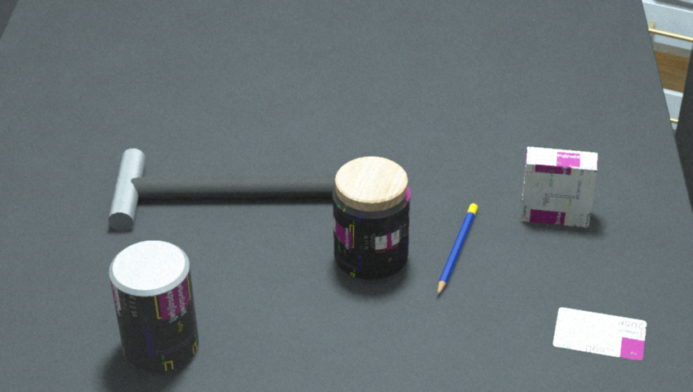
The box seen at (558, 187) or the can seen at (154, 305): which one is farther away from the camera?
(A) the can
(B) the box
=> B
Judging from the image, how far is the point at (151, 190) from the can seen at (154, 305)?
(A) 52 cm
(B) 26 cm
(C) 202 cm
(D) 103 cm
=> B
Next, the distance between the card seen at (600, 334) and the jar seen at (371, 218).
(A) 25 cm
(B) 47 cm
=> A
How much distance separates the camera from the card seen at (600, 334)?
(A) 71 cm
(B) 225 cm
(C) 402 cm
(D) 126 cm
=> D
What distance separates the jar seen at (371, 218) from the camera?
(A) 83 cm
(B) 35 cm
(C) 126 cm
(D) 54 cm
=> C
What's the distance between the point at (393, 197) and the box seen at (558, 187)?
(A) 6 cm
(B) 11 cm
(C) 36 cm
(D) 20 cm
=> D
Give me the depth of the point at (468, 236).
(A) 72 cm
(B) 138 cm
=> B
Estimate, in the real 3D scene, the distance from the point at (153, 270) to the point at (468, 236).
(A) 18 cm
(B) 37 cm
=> B
